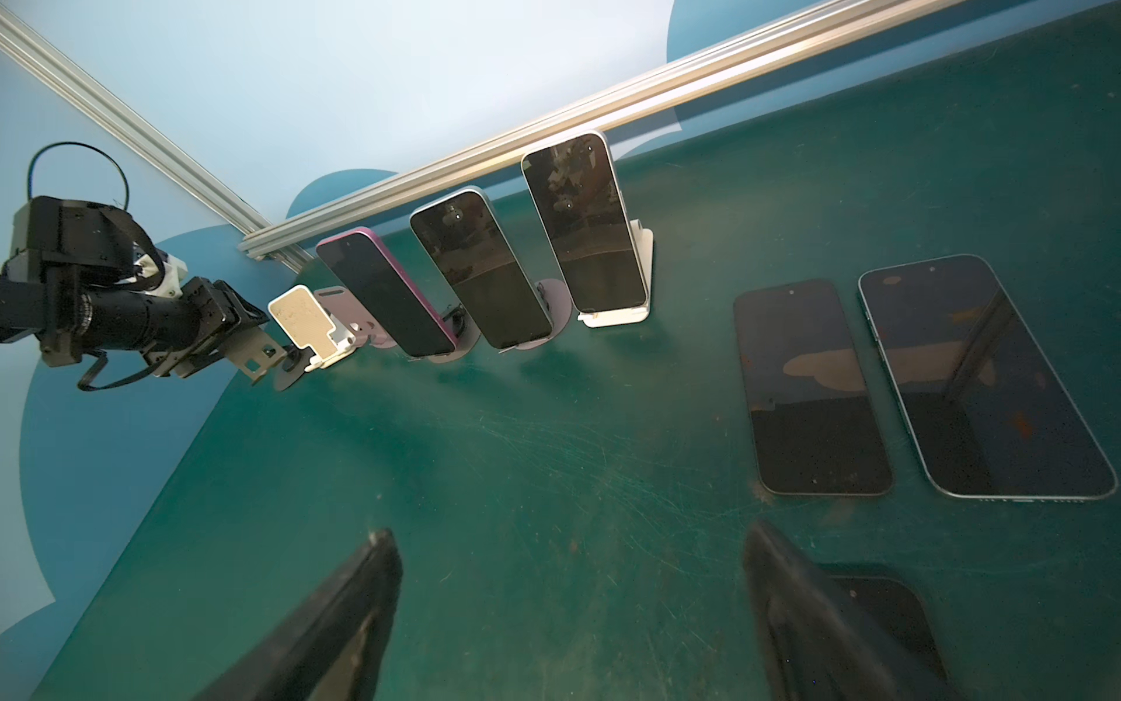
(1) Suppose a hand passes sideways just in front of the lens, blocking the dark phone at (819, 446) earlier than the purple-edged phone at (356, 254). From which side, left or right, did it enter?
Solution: right
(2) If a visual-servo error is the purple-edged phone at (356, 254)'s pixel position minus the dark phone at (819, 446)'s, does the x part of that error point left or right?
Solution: left
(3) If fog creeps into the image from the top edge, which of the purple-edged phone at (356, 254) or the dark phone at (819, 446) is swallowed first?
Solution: the purple-edged phone
